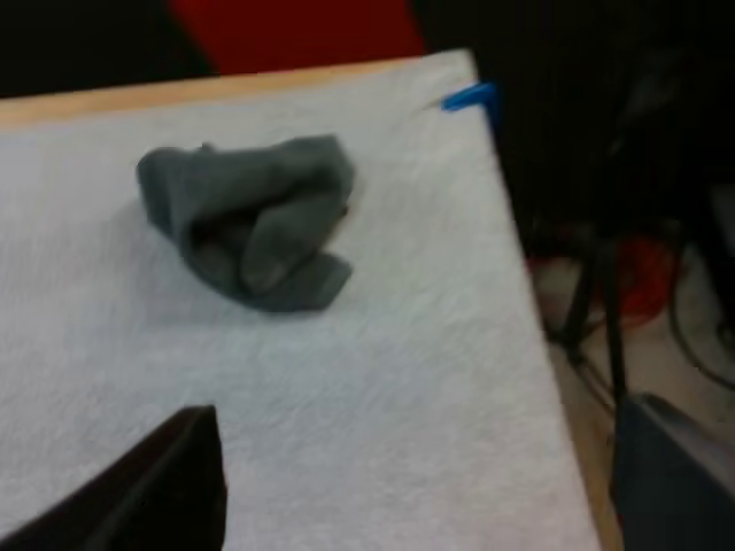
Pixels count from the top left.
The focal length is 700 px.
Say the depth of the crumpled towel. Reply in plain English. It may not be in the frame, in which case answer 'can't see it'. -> The depth is 0.543 m.
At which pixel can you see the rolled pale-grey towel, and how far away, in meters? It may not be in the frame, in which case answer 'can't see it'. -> can't see it
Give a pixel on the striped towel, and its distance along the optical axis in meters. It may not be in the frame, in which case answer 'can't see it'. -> can't see it
